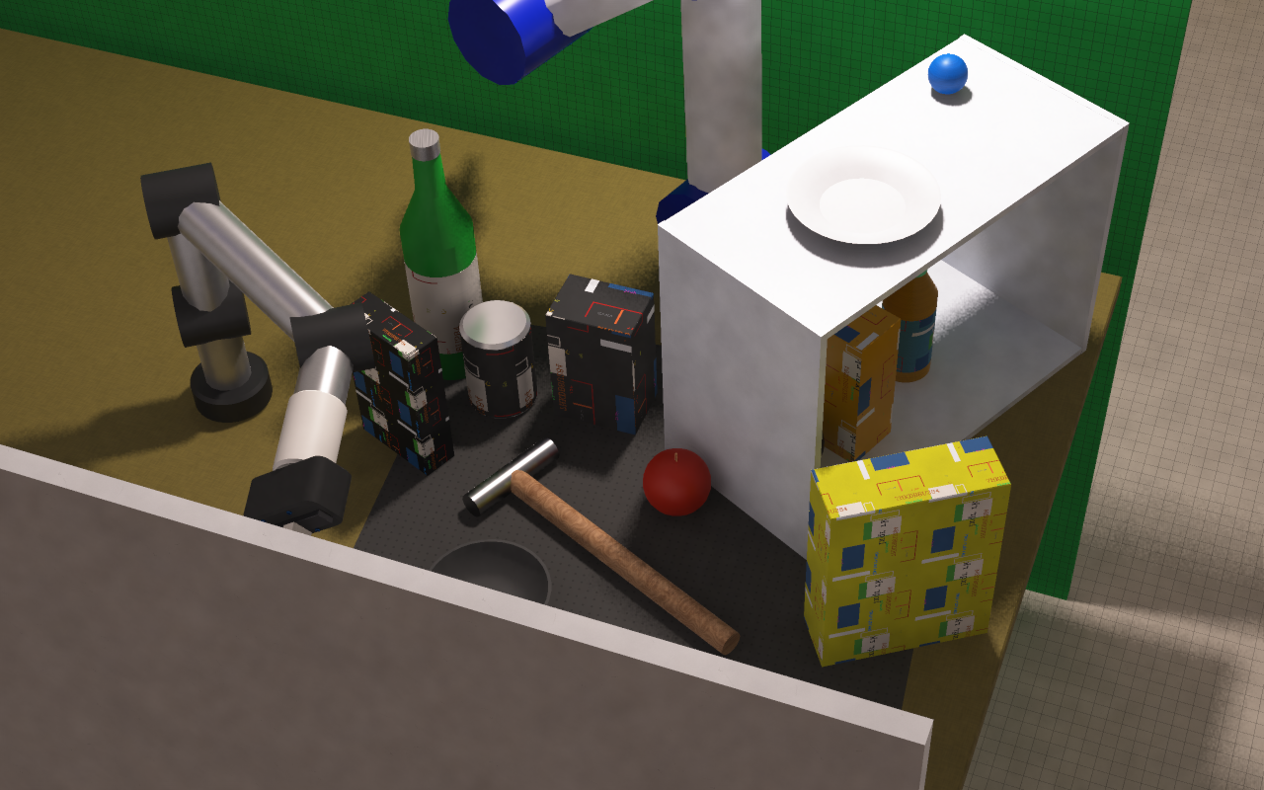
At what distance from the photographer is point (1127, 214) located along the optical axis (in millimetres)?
2128

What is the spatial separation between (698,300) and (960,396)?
1.246 ft

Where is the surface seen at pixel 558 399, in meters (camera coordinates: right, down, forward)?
(-0.078, 0.005, 2.002)

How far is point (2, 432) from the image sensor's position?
2.033 m

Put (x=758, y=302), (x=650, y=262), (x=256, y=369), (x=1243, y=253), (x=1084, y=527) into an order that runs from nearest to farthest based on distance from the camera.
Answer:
1. (x=758, y=302)
2. (x=256, y=369)
3. (x=650, y=262)
4. (x=1084, y=527)
5. (x=1243, y=253)

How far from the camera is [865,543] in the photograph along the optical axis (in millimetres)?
1663

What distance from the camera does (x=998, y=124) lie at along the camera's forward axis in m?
1.850

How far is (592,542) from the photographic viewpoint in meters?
1.868

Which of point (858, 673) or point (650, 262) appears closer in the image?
point (858, 673)

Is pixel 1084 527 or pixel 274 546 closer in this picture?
pixel 274 546

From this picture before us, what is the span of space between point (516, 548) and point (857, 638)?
1.131ft

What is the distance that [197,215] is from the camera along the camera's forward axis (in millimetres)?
1835

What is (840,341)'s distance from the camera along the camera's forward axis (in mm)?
1844

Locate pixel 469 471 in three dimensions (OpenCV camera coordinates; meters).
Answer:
(-0.169, 0.079, 1.970)

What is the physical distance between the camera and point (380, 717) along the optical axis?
1390 millimetres

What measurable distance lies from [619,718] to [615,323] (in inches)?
27.49

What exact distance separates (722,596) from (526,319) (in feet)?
1.182
